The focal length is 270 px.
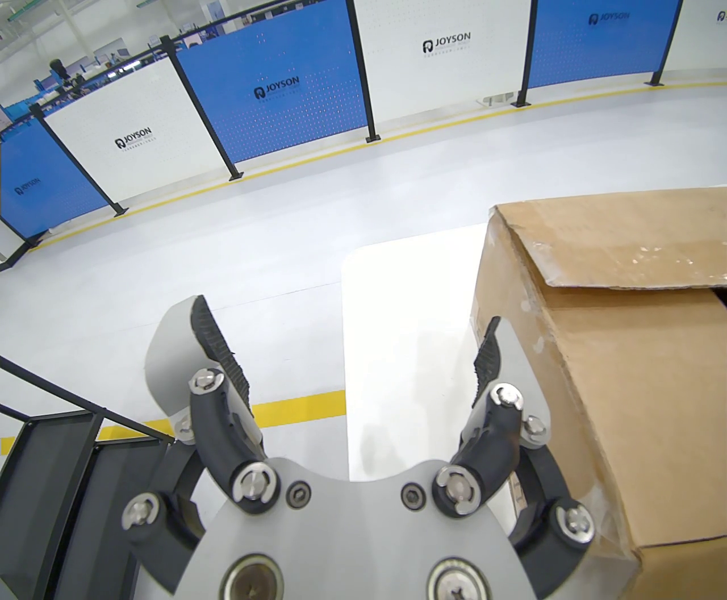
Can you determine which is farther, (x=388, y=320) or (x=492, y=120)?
(x=492, y=120)

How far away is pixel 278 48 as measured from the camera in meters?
2.011

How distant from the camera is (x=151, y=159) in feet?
8.142

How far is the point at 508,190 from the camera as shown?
5.433 ft

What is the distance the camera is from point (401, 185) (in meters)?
1.926

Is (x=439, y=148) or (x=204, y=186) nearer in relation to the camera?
(x=439, y=148)

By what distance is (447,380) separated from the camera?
30.3 centimetres

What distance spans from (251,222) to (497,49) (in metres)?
2.520

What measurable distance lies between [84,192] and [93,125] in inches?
30.10

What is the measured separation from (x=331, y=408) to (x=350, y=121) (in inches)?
100.30

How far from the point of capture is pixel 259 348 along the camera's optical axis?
1254 millimetres

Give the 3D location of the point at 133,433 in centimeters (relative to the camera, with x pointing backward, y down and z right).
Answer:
(-107.0, 52.3, -90.8)

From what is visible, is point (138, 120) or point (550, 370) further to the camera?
point (138, 120)

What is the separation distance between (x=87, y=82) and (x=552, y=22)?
3896 millimetres

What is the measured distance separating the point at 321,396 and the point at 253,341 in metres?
0.461

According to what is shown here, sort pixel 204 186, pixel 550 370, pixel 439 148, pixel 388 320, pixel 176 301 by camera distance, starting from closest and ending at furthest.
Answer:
pixel 550 370
pixel 388 320
pixel 176 301
pixel 439 148
pixel 204 186

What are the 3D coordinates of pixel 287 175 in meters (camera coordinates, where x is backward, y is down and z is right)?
(-2.450, -1.196, -0.601)

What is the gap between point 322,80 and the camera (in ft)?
7.247

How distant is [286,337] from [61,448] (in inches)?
32.18

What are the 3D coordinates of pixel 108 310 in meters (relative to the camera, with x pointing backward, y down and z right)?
(-1.683, 0.023, -1.584)

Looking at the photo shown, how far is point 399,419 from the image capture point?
0.286 m

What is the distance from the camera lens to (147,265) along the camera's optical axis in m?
1.942

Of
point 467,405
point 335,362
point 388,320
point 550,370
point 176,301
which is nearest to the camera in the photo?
point 550,370
